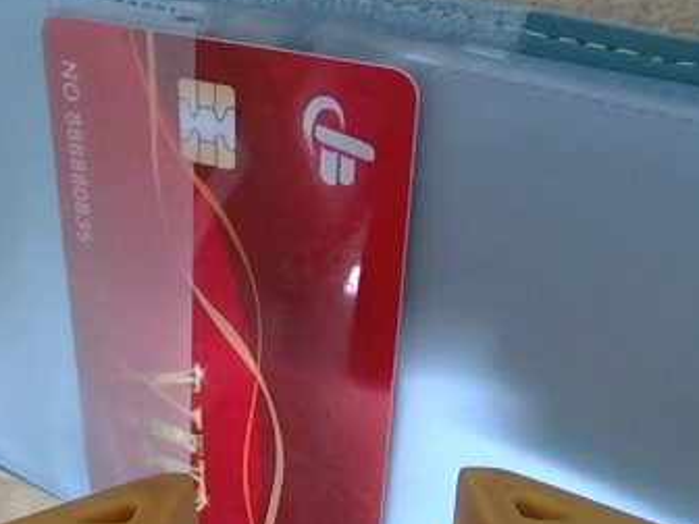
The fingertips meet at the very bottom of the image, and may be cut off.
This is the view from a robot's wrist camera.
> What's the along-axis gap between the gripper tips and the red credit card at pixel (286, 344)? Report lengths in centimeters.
About 2.2 cm.
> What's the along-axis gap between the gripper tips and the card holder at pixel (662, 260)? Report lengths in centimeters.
About 0.8 cm.
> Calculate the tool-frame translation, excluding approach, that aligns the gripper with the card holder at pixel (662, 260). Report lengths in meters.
The gripper should go 0.036 m right and 0.028 m up.
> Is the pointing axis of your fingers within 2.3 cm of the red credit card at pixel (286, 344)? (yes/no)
yes
